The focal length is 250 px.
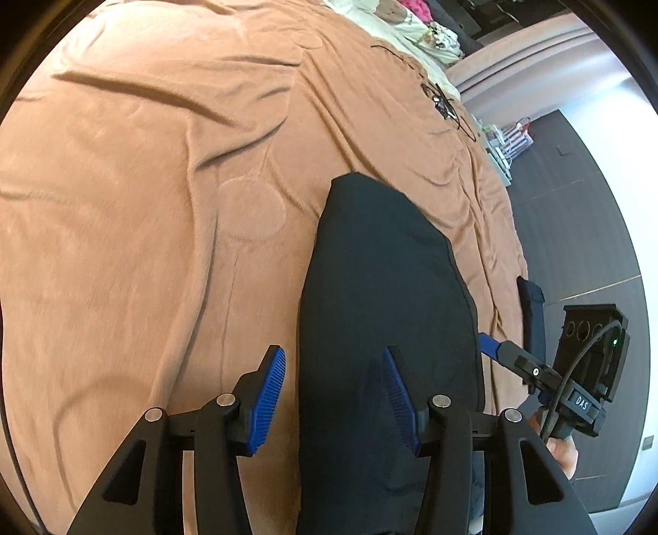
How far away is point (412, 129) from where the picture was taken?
0.34 metres

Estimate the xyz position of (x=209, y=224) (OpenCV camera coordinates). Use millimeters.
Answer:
(-68, -35, 129)

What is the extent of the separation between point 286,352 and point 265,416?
66mm

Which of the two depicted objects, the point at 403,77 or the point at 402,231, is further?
the point at 403,77

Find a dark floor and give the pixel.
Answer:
(576, 229)

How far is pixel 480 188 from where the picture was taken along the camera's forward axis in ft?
1.52

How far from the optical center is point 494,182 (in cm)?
52.8

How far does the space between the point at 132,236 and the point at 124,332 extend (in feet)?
0.16

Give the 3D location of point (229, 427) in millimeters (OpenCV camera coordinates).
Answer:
(-31, 42, 64)

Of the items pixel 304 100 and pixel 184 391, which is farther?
pixel 304 100

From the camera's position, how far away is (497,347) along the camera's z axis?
0.23 m

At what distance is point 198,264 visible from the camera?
11.8 centimetres

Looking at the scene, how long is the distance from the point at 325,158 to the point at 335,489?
0.795 feet

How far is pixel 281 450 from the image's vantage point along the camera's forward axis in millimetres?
117

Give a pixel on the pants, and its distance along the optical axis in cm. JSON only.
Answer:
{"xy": [382, 296], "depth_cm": 16.0}

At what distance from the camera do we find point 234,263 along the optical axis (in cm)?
13.6

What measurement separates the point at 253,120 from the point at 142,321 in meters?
0.17

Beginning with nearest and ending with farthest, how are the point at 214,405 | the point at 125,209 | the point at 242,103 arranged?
the point at 214,405
the point at 125,209
the point at 242,103

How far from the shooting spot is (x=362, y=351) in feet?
0.46
